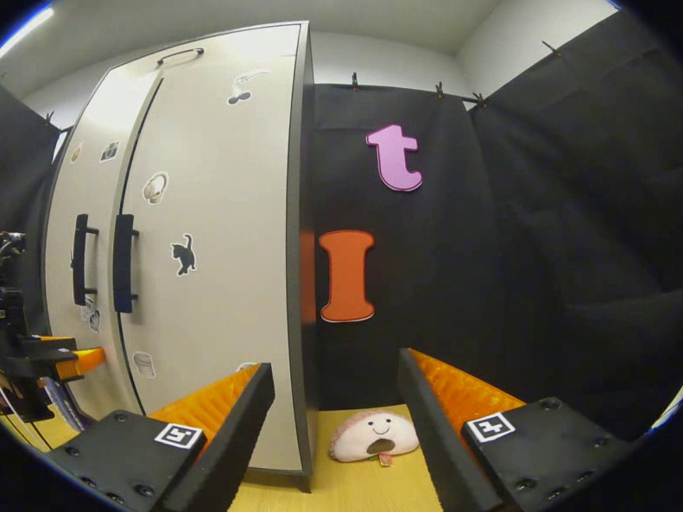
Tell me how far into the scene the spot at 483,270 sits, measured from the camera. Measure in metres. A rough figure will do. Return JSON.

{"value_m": 0.88}

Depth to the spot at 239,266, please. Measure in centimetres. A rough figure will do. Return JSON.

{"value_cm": 30}

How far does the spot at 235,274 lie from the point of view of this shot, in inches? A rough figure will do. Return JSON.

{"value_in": 12}

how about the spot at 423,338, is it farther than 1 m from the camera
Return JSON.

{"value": false}

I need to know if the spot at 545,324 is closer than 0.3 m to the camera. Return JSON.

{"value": false}

